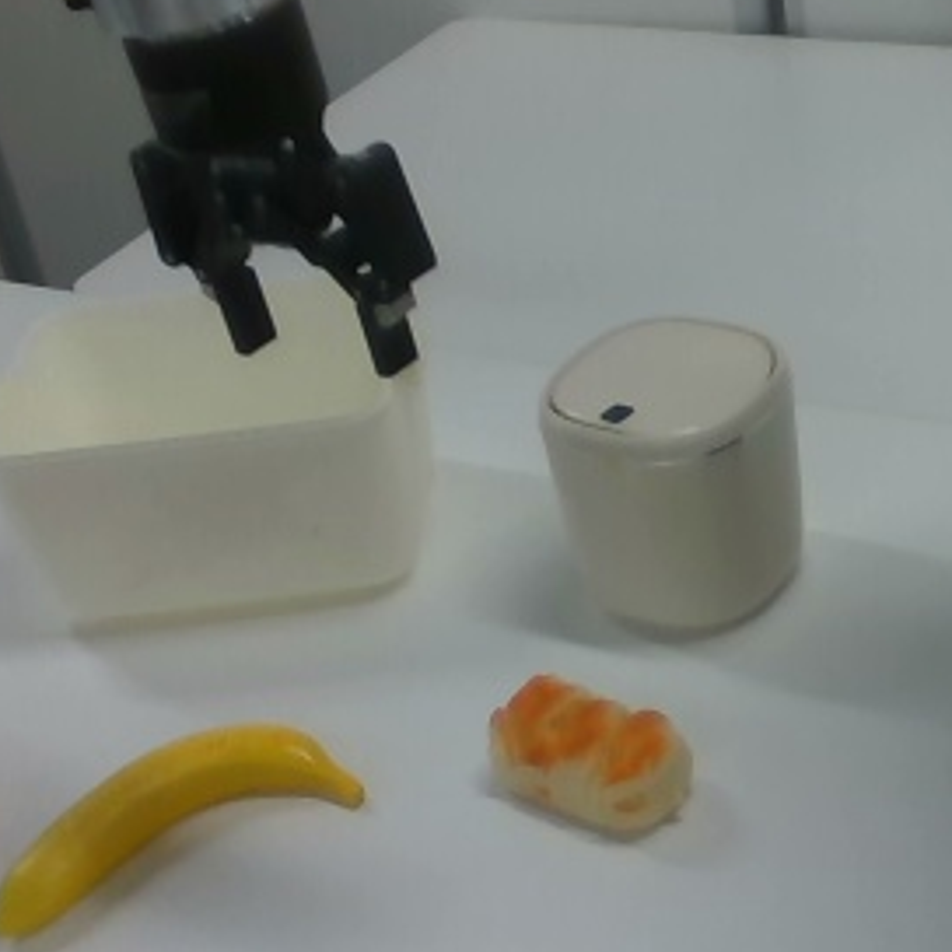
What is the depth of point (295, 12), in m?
0.878
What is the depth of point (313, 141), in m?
0.891
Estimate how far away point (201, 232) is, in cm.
94.0
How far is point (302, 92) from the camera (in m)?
0.883
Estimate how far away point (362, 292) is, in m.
0.905
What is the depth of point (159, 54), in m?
0.864
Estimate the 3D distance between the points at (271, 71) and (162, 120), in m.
0.052
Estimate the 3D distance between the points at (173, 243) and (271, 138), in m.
0.112
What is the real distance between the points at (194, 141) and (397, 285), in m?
0.101
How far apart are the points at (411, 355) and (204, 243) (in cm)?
10.7
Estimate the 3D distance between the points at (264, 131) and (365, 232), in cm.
5.8
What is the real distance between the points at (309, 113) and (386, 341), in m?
0.102
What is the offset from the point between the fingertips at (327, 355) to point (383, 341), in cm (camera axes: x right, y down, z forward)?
3.2, -0.3, -4.1
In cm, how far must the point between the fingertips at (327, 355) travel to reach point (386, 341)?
5.4
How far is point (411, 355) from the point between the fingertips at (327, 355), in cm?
5.5
